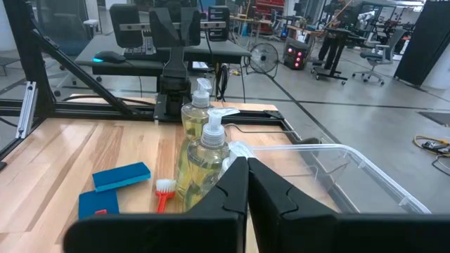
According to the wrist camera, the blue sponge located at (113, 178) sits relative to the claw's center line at 8 inches down.
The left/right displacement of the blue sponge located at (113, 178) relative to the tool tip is 9 inches left.
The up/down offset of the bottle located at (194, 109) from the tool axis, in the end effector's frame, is 2 inches down.
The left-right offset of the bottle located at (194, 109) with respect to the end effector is 2 inches left.
